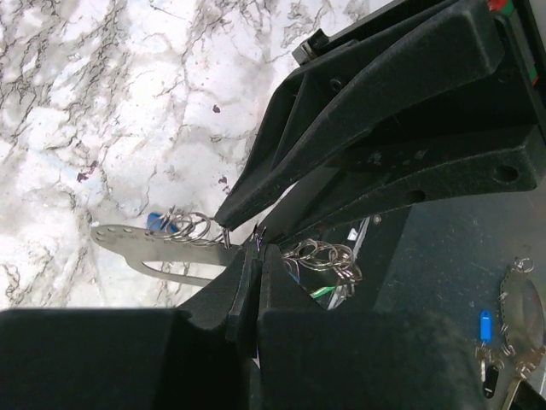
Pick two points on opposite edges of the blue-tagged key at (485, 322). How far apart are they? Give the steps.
Real size ≈ 4.8 cm
Opposite edges: (485, 310), (485, 342)
Size in pixels = 342 - 310 = 32 px
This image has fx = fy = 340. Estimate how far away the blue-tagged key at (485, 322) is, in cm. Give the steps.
Distance = focal length × real size / size in pixels = 340 × 4.8 / 32 = 51.0 cm
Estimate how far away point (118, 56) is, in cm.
33.2
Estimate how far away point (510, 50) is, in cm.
9.7
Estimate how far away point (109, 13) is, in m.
0.332
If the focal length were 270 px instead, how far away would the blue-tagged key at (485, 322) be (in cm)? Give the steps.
Distance = focal length × real size / size in pixels = 270 × 4.8 / 32 = 40.5 cm
